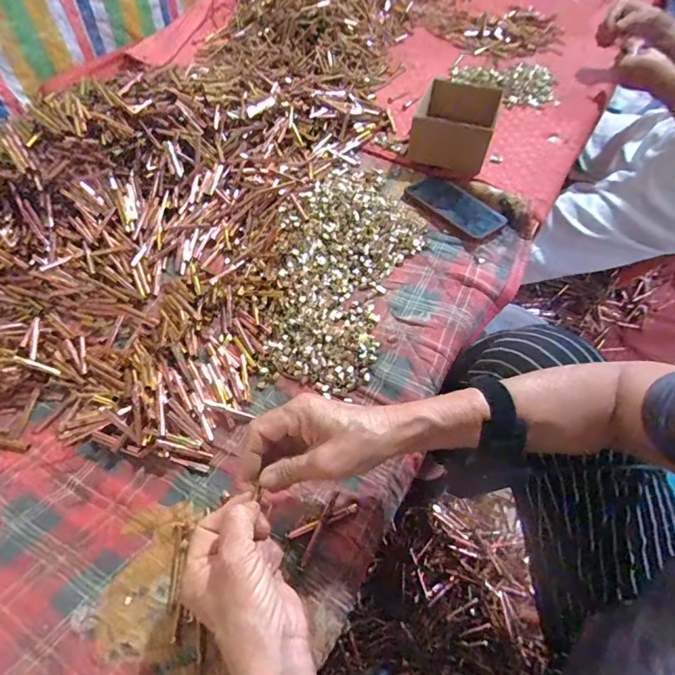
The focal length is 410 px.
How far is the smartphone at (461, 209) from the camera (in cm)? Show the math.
Opposite edges: (416, 182), (495, 233)
True size across the line of sight ≈ 14.6 cm
Size in pixels = √((495 − 416)² + (233 − 182)²) = 94 px
Distance from the camera = focal length × true size ÷ size in pixels = 410 × 14.6 ÷ 94 = 63.7 cm
